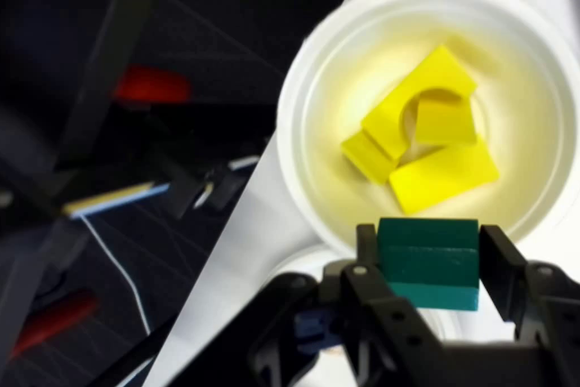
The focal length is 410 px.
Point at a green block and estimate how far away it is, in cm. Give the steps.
Location: (428, 259)
Edges: (426, 308), (429, 219)
Span in pixels = sqrt((429 - 426)**2 + (308 - 219)**2) = 89 px
True span ~ 3.7 cm
Depth = focal length * true span / span in pixels = 410 * 3.7 / 89 = 17.0 cm
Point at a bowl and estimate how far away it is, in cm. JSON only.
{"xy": [294, 113], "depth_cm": 21.8}
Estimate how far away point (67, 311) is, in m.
0.33
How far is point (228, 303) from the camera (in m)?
0.31
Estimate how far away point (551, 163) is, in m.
0.21
